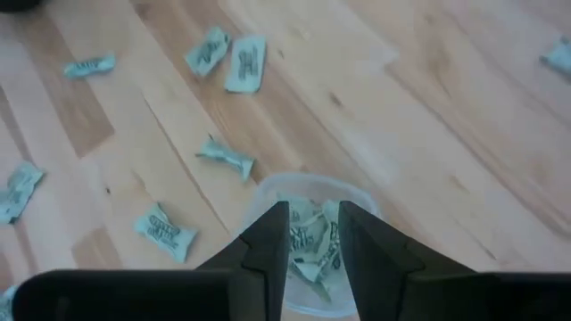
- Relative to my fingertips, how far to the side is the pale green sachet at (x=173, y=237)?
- Around 10.9 centimetres to the left.
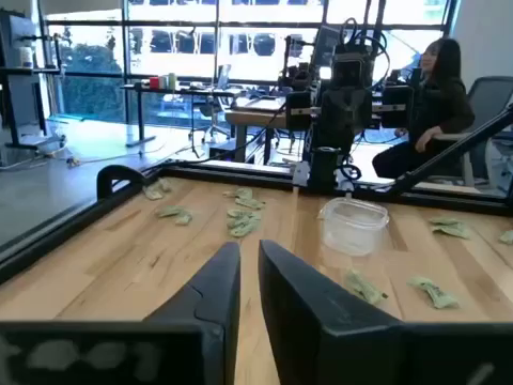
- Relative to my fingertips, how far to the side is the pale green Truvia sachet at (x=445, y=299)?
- Around 24.9 centimetres to the right.
